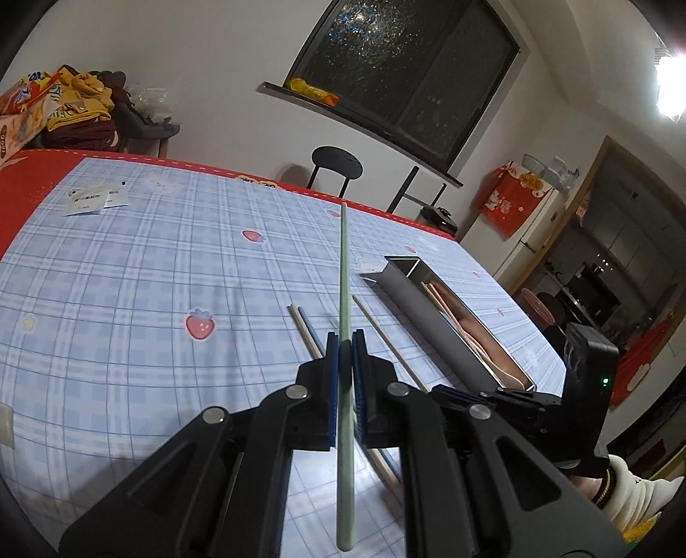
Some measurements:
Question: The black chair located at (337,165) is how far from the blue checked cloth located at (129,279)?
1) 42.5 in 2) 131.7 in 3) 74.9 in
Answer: 1)

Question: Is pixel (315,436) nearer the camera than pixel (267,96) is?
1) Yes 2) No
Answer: 1)

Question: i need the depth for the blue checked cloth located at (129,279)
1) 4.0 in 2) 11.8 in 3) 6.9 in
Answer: 3)

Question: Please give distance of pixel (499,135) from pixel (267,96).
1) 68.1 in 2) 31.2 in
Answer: 1)

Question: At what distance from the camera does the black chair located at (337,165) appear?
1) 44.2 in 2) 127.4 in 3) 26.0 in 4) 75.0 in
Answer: 1)

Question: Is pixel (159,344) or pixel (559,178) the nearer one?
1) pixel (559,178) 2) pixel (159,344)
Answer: 2)

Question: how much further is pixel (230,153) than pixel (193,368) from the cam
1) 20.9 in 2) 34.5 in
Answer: 2)

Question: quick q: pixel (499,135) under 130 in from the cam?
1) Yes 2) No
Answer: 1)

